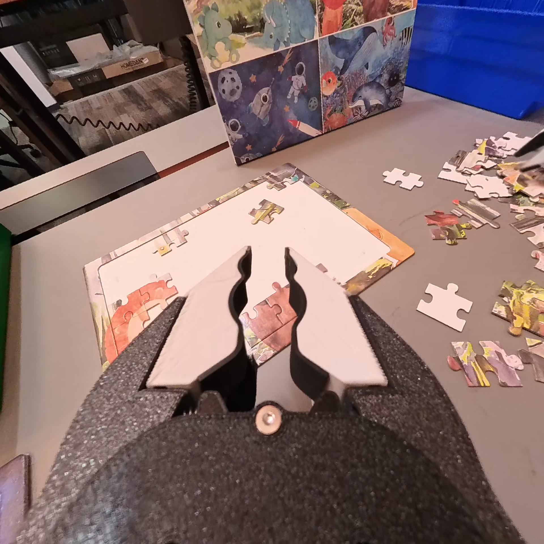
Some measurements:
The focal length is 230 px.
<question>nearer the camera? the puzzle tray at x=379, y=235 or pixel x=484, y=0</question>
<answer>The puzzle tray at x=379, y=235</answer>
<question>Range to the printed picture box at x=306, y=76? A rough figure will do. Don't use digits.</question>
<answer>Three hundred ten millimetres</answer>
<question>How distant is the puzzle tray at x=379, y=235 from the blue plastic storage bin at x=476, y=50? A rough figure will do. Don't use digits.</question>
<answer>Three hundred twenty-seven millimetres</answer>
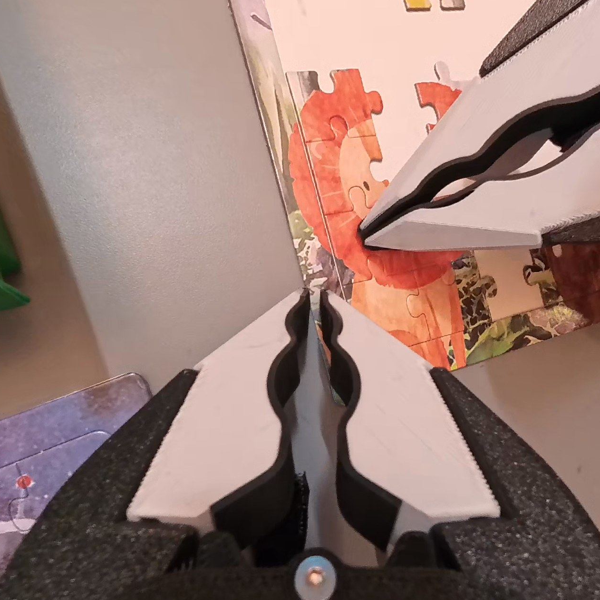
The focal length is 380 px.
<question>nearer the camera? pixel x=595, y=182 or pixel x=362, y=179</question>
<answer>Pixel x=595, y=182</answer>
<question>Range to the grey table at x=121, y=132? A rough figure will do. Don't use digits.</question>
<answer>One hundred fifty-one millimetres</answer>
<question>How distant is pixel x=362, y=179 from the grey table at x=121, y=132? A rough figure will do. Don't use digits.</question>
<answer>Ninety-six millimetres</answer>
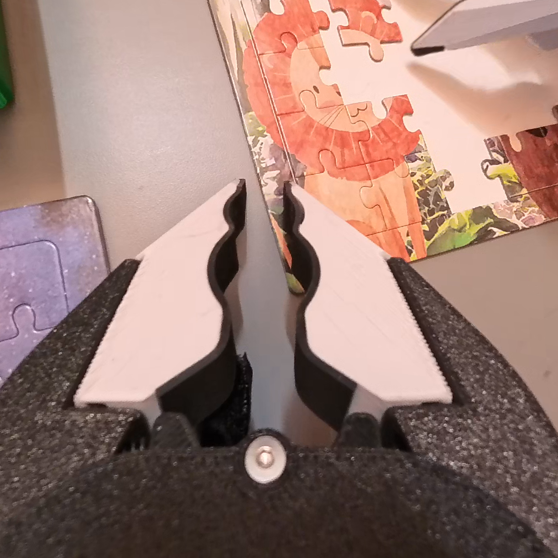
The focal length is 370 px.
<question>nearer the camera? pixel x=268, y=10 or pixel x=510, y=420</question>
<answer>Pixel x=510, y=420</answer>
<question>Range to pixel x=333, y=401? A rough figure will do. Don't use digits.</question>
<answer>Seventy-six millimetres</answer>
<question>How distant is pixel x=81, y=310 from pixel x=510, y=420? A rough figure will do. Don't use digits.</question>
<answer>Eighty-three millimetres</answer>
